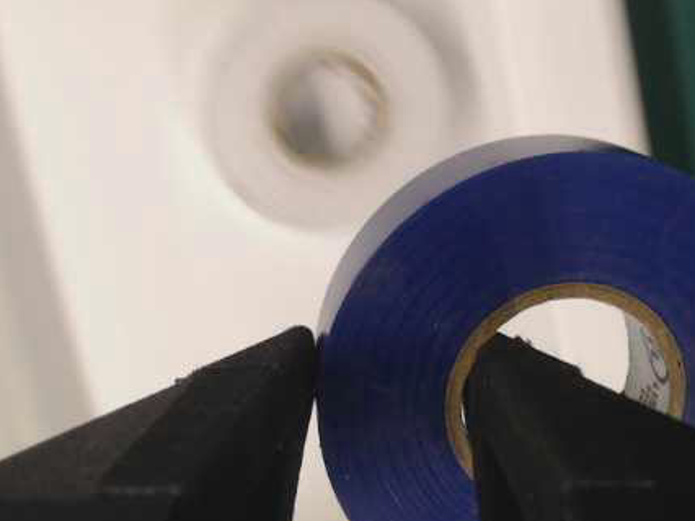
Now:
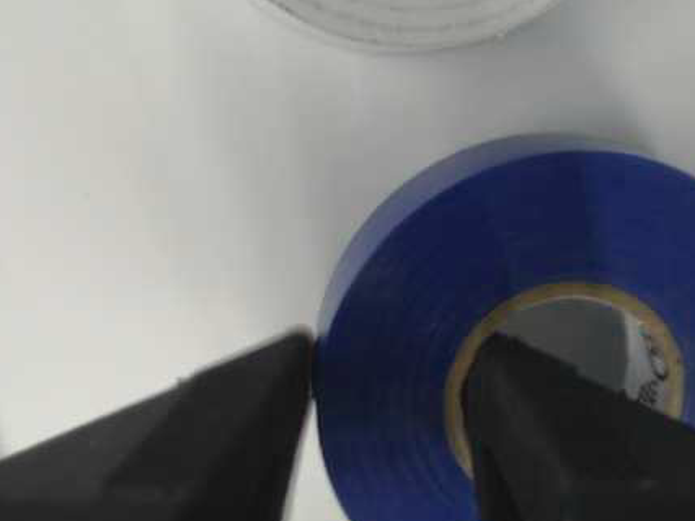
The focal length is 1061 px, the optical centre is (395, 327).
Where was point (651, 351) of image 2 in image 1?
moved
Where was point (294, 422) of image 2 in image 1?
on the gripper
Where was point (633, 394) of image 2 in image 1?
moved
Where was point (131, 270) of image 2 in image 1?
[177, 342]
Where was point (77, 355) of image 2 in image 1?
[147, 387]
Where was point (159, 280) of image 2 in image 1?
[192, 347]
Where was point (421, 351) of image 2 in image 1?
moved
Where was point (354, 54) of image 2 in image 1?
[296, 231]
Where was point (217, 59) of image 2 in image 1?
[226, 234]
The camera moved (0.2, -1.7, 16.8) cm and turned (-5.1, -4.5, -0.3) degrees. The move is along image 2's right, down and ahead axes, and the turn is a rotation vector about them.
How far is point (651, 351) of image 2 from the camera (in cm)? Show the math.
Match in image 1: it moved, so can't triangulate
Estimated depth ~ 15.7 cm
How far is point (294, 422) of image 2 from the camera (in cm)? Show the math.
Match in image 1: it moves with the camera, so can't triangulate
Estimated depth ~ 14.6 cm
